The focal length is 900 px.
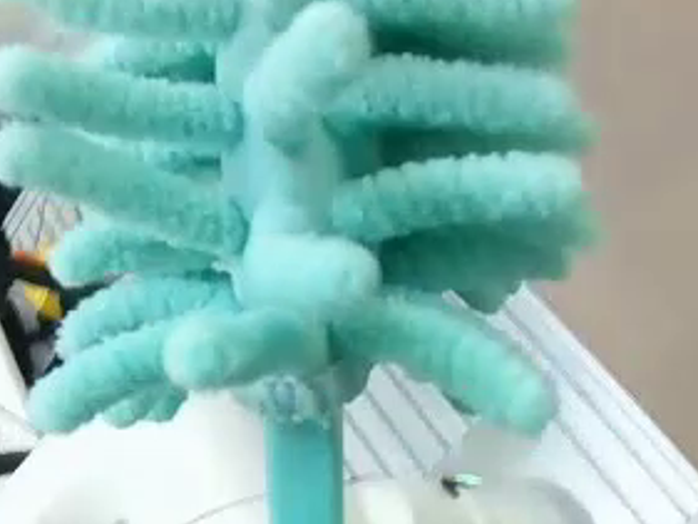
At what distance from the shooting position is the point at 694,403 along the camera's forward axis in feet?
1.67

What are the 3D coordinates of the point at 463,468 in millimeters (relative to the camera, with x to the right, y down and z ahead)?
(99, 175, 751)

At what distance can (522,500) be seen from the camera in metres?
0.63

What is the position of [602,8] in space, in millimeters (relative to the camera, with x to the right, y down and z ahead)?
(182, -187, 620)

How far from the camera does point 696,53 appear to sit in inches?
22.29

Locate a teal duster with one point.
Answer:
(291, 93)

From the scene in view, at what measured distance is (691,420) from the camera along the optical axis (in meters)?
0.51

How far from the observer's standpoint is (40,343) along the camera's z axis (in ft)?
3.72

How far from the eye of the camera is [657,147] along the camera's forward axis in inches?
22.36

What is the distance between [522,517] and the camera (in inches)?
23.66

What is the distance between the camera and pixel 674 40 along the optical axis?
57.8 cm
